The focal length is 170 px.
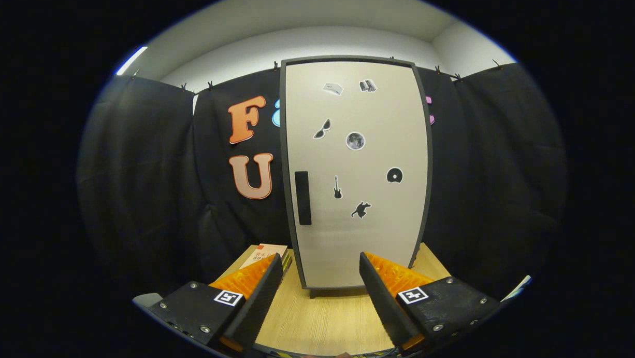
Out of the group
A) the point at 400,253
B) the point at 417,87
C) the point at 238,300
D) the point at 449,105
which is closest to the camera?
the point at 238,300

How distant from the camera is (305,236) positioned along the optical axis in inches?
16.42

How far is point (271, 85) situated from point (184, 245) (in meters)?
1.309

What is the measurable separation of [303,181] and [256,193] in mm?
653

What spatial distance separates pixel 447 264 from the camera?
0.937 metres

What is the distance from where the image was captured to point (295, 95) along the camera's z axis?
1.176 ft

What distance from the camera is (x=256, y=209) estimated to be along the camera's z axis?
38.10 inches

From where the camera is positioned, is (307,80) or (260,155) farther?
(260,155)

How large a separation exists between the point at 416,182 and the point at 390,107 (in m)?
0.220

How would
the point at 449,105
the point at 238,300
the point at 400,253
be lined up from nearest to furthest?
the point at 238,300, the point at 400,253, the point at 449,105

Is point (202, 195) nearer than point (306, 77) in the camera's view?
No

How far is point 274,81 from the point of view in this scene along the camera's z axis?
0.844 metres

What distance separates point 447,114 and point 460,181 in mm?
548

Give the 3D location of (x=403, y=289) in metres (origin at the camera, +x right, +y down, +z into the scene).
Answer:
(0.056, 0.082, 0.077)

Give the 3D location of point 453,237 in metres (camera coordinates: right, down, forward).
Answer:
(1.064, 0.508, 0.925)

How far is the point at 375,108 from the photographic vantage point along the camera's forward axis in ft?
1.144

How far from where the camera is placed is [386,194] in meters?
0.381

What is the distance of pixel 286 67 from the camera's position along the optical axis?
0.342 meters

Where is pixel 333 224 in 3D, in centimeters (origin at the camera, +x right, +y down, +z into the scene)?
(4.0, 13.0, 40.6)

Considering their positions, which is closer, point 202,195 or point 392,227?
point 392,227

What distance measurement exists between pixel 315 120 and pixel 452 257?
1.525 metres

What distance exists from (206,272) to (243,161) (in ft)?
3.194

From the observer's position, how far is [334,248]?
418mm
